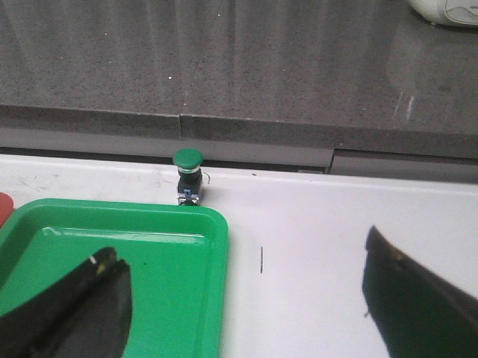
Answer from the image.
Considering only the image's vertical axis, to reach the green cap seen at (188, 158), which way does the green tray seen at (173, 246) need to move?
up
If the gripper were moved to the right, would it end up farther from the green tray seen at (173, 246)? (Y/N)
Y
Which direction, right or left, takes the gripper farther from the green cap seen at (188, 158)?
right
